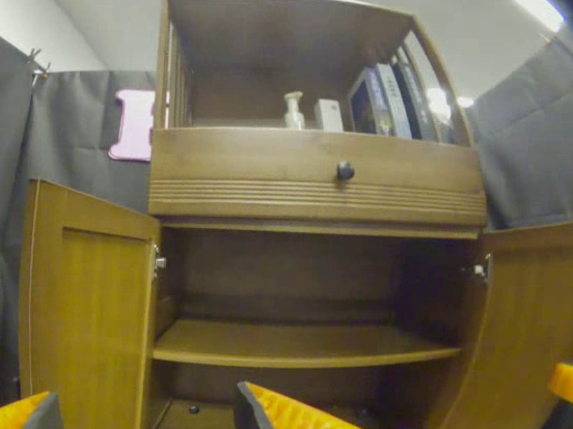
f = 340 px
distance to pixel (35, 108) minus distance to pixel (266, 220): 44.4 centimetres.
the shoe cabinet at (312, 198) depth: 50.1 centimetres.
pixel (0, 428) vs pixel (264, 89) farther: Pixel (264, 89).
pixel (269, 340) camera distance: 59.9 centimetres.
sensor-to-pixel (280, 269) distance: 83.8 centimetres.
